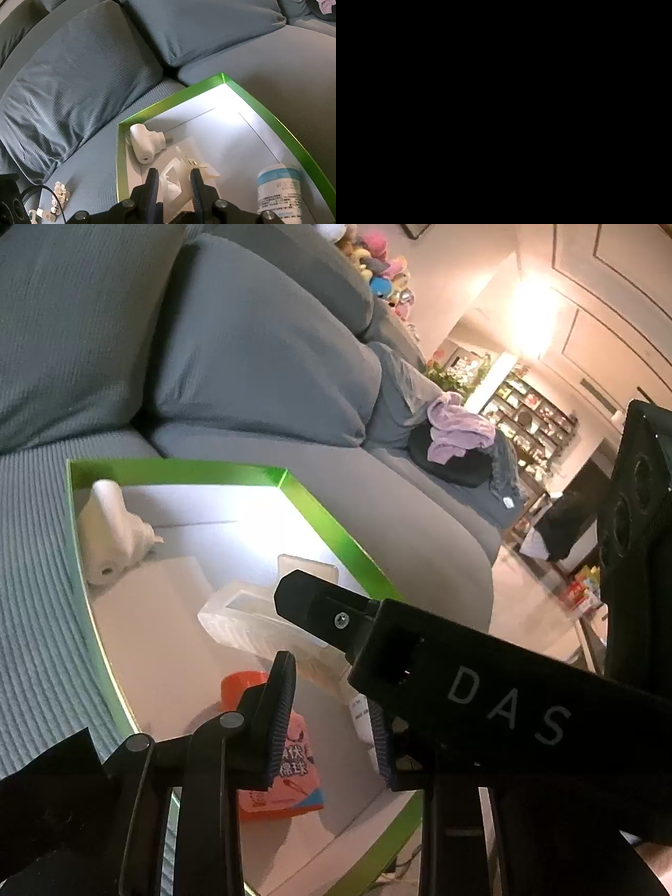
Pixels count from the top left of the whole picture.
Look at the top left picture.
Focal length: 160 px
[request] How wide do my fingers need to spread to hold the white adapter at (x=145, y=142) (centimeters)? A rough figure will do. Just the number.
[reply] 5
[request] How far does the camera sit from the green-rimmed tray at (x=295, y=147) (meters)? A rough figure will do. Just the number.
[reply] 0.13
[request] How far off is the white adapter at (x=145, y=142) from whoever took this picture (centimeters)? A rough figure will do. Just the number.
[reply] 24
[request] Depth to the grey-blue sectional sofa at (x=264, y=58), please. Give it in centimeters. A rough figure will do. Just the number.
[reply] 34
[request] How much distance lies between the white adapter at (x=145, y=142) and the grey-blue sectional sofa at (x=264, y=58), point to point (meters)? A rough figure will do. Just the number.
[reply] 0.37
